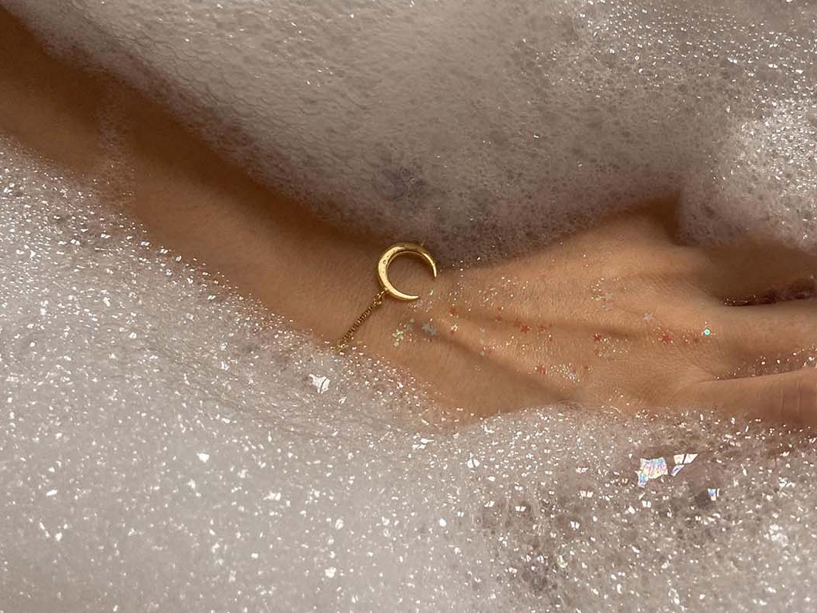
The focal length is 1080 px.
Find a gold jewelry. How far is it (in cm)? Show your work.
Pixel: (388, 285)
Opposite edges: (337, 351), (419, 244)
Apparent size = √((419 − 337)² + (351 − 244)²) = 135 px
Real size ≈ 3.9 cm
Distance = focal length × real size ÷ apparent size = 1080 × 3.9 ÷ 135 = 31.2 cm
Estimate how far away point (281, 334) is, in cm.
30.2
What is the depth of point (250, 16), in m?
0.281
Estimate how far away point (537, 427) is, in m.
0.292
